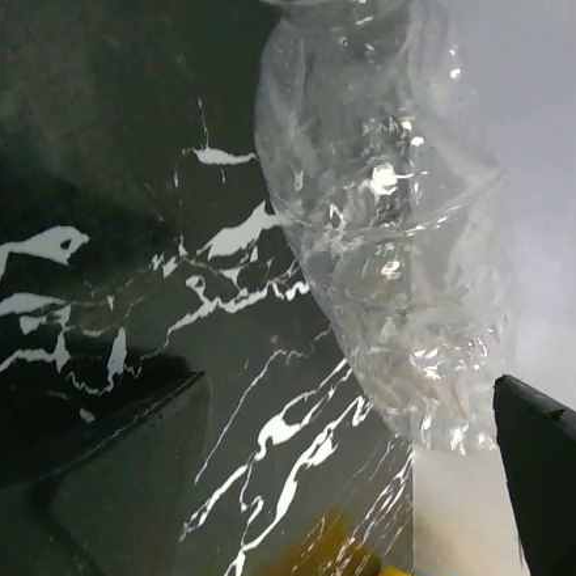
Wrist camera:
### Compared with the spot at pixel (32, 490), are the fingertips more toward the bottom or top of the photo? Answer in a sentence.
The fingertips are nearer the top of the photo than the spot at pixel (32, 490).

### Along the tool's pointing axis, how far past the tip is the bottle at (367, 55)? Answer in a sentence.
The fingertips would draw even with the bottle at (367, 55) after a forward move of 6.0 centimeters.

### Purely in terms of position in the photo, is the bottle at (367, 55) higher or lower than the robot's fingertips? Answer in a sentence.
The bottle at (367, 55) is higher in the photo.

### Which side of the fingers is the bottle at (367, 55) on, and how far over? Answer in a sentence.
In the left-right direction, the bottle at (367, 55) is displaced from the claw by 0.5 centimeters to the right.

